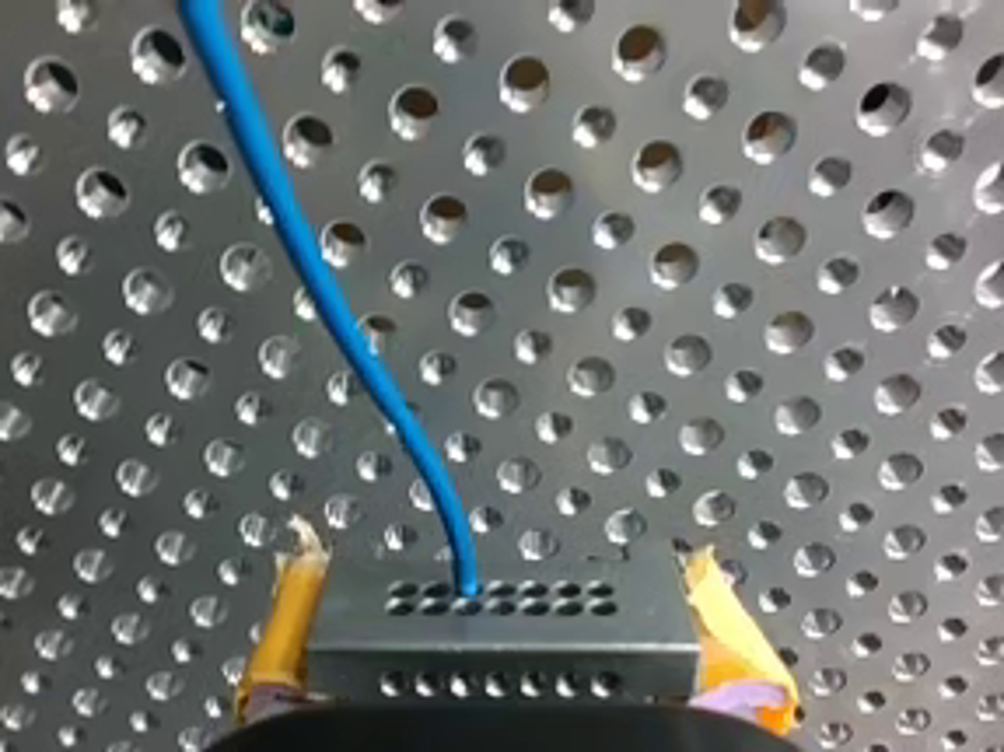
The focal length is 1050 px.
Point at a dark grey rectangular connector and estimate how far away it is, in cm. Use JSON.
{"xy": [571, 631], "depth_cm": 11.2}
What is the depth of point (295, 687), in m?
0.113
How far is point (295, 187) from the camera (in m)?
0.195
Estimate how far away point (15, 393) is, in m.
0.218
